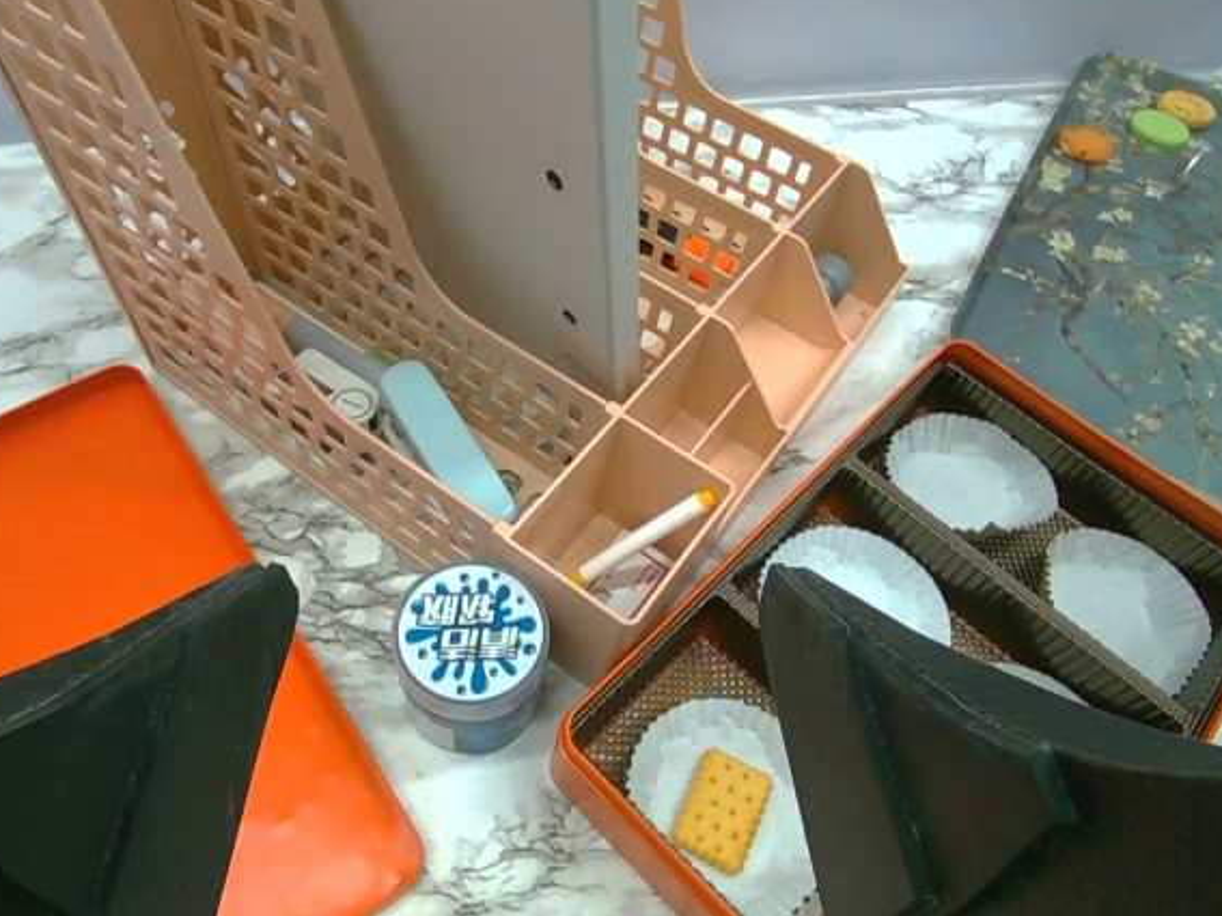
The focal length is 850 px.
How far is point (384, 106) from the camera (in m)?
0.348
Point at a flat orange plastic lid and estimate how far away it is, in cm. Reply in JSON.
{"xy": [37, 535], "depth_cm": 41.8}
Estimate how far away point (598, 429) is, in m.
0.398
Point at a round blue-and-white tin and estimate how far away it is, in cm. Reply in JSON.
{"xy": [470, 647], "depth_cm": 33.8}
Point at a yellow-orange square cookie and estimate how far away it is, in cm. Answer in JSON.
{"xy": [723, 807], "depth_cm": 36.7}
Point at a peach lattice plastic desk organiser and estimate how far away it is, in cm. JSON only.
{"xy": [145, 190], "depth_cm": 32.6}
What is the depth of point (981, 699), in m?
0.086
